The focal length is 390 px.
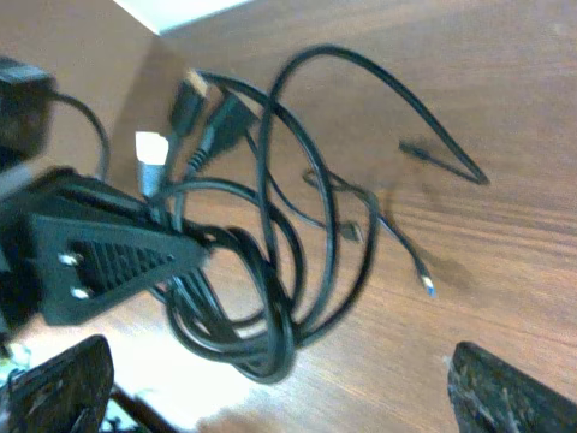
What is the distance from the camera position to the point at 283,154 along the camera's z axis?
556mm

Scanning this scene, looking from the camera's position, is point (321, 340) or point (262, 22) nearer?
point (321, 340)

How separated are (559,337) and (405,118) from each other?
26.8 centimetres

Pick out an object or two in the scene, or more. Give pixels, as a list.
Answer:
- cables (262, 260)

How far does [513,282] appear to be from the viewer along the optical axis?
0.33 m

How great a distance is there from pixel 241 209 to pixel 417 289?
0.930ft

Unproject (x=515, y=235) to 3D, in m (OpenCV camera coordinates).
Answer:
(0.197, 0.016, 0.341)

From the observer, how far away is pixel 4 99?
0.16 meters

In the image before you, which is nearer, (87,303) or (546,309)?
(87,303)

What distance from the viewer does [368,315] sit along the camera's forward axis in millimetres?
395

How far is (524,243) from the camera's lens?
33.4 centimetres

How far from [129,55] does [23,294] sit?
945mm

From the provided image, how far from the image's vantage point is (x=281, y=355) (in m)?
0.17

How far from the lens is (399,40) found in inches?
19.78

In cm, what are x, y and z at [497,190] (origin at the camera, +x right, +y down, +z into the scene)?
(19.4, -2.4, 36.3)

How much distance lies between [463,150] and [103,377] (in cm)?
39.1

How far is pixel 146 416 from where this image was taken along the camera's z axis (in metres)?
0.53

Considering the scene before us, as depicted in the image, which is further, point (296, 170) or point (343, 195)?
point (296, 170)
